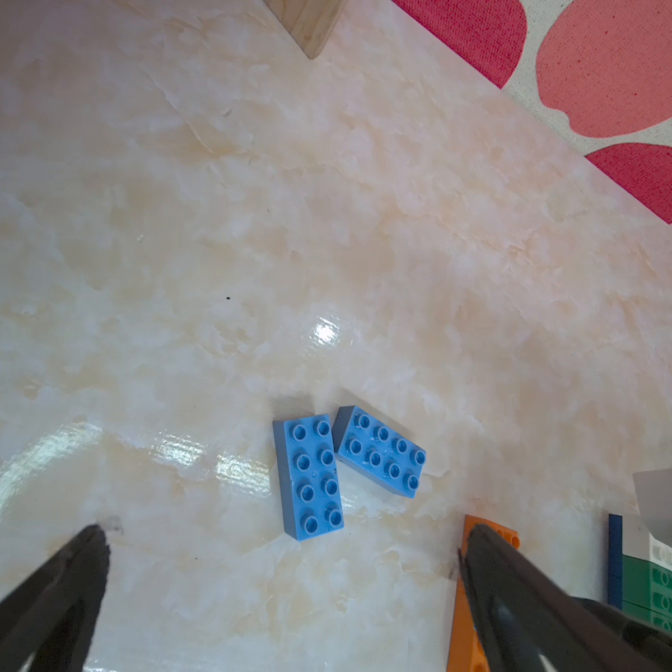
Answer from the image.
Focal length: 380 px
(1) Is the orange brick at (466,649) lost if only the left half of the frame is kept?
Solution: yes
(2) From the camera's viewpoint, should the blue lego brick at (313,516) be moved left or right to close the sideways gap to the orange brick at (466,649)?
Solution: right
